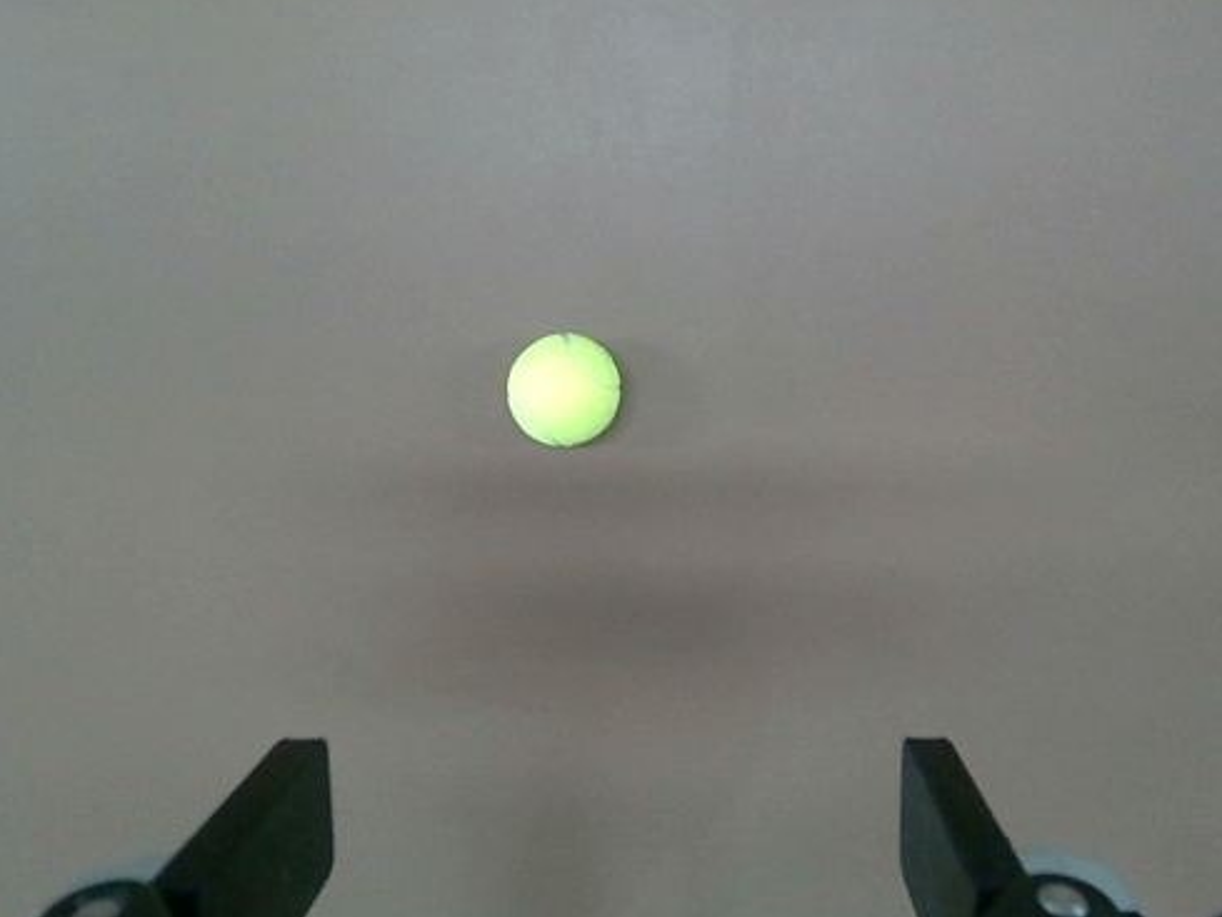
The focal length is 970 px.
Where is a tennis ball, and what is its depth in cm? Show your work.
Pixel: (563, 388)
Edge pixels: (564, 333), (564, 446)
Span in pixels = 446 - 333 = 113 px
Actual span ~ 6.6 cm
Distance from the camera = focal length * actual span / span in pixels = 970 * 6.6 / 113 = 56.7 cm
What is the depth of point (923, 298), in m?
0.589
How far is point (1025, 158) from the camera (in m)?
0.576
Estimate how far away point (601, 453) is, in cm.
60.6
